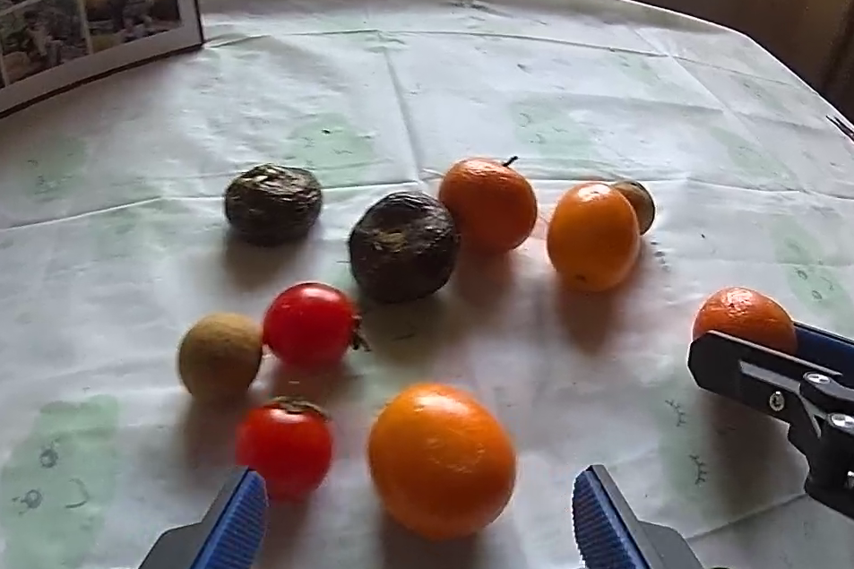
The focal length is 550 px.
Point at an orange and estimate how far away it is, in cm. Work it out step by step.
Location: (438, 453)
Edges: (384, 407), (495, 518)
Apparent size = √((495 - 384)² + (518 - 407)²) = 157 px
Actual size ≈ 3.9 cm
Distance = focal length · actual size / apparent size = 550 · 3.9 / 157 = 13.7 cm
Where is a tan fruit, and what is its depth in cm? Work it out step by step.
Location: (219, 357)
Edges: (219, 313), (219, 400)
Apparent size = 400 - 313 = 87 px
Actual size ≈ 2.5 cm
Distance = focal length · actual size / apparent size = 550 · 2.5 / 87 = 15.8 cm
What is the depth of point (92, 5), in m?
0.279
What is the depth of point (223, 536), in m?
0.087
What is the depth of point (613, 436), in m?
0.153
